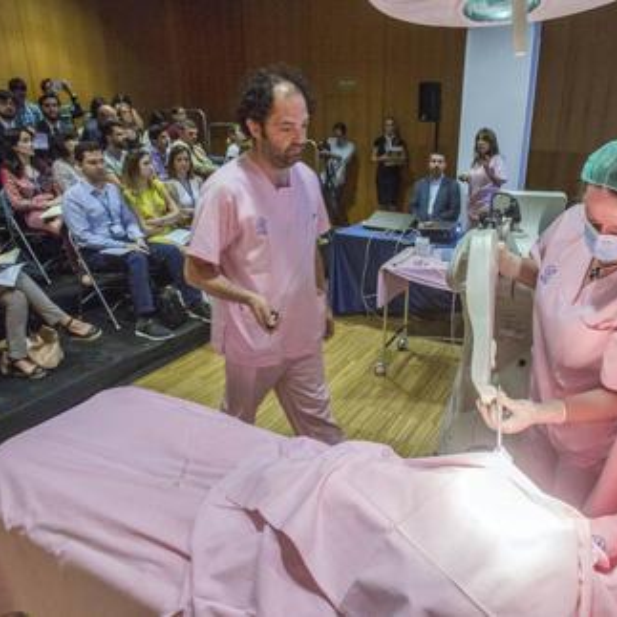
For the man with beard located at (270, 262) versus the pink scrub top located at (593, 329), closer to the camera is the pink scrub top.
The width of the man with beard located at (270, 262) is 0.5 meters.
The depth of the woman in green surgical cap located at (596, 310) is 1.5 meters.
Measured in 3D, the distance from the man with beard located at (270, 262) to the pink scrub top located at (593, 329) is 1.1 meters.
